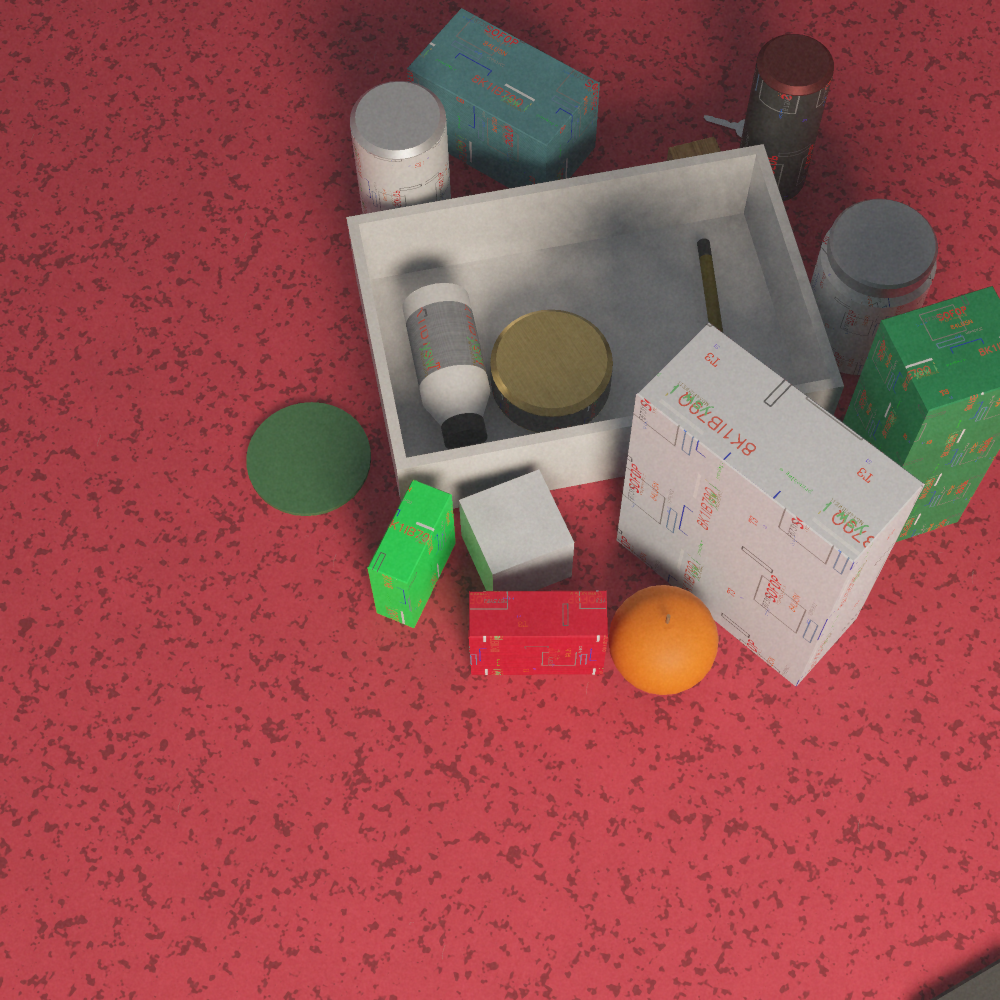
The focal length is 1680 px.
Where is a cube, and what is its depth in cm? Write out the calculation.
Position in the image: (517, 535)
Opposite edges: (470, 555), (562, 519)
Size in the image = sqrt((562 - 470)^2 + (555 - 519)^2) = 99 px
Real size: about 6.8 cm
Distance = focal length * real size / size in the image = 1680 * 6.8 / 99 = 115.4 cm
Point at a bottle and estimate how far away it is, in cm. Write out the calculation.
Position in the image: (448, 361)
Opposite edges: (432, 284), (466, 445)
Size in the image = sqrt((466 - 432)^2 + (445 - 284)^2) = 165 px
Real size: about 11.8 cm
Distance = focal length * real size / size in the image = 1680 * 11.8 / 165 = 120.1 cm
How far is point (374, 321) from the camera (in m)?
1.136
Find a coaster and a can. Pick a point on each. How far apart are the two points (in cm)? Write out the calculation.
Coaster: at (308, 459), depth: about 117.2 cm
Can: at (788, 106), depth: about 115.6 cm
Difference across the image: about 41.0 cm
Depth difference = 117.2 - 115.6 = 1.6 cm
Total distance = sqrt(difference across the image^2 + depth difference^2) = sqrt(41.0^2 + 1.6^2) = 41.0 cm
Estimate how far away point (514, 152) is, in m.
1.226
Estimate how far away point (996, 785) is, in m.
1.073
